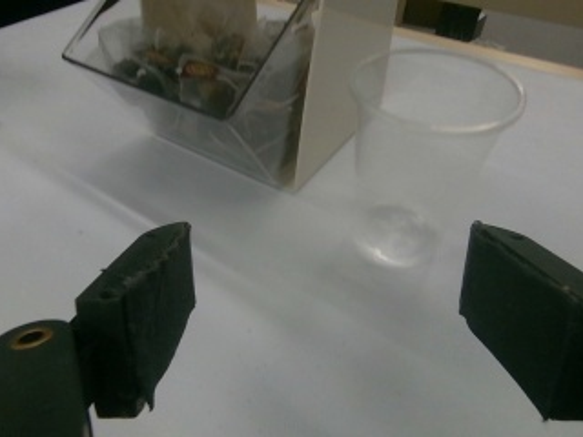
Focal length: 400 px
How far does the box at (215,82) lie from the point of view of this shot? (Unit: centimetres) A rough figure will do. 22
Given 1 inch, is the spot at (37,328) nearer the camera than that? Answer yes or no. No.
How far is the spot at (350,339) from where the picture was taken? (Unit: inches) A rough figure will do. 7
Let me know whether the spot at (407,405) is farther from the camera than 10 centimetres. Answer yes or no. Yes.
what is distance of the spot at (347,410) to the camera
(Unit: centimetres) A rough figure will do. 16
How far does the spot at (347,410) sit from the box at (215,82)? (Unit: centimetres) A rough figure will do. 18
